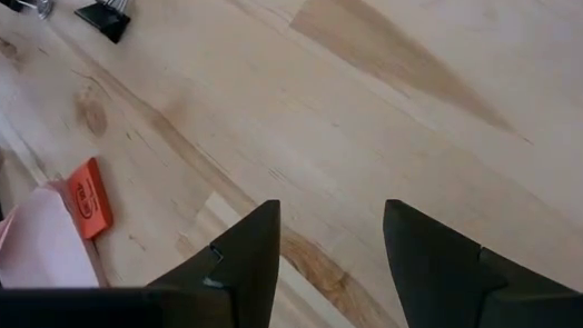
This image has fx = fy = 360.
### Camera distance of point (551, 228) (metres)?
0.133

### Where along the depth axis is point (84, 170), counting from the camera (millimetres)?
236

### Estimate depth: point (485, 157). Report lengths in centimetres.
14.5

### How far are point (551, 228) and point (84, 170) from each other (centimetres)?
25.5

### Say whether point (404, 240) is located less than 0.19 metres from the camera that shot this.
yep

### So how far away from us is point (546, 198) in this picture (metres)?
0.135

